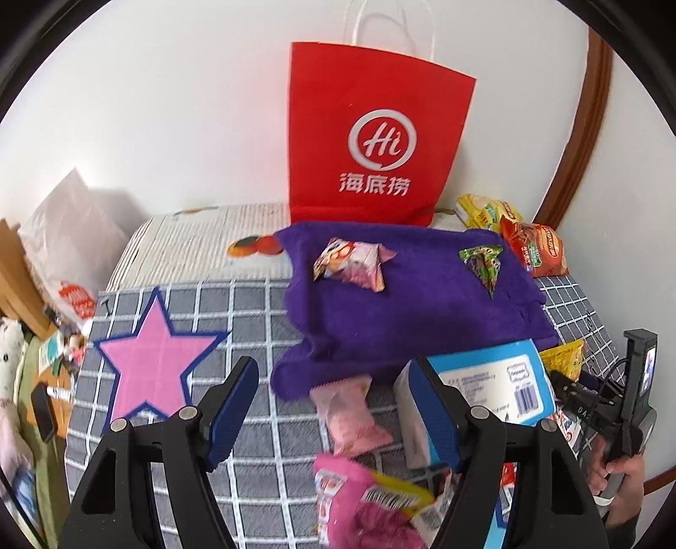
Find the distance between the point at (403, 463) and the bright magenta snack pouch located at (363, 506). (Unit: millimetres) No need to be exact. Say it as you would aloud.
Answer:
Seventy-six millimetres.
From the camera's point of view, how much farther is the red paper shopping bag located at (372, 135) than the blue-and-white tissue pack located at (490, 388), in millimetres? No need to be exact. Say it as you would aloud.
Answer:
Eighty-three millimetres.
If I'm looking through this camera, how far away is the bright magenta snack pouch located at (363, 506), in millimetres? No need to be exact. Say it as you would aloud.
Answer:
One hundred twenty-seven millimetres.
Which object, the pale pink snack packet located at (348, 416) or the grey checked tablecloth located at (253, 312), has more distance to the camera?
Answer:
The grey checked tablecloth.
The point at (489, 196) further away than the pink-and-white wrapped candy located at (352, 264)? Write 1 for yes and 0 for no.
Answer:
1
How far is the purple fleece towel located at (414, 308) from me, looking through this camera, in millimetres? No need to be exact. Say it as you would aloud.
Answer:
Three hundred two millimetres.
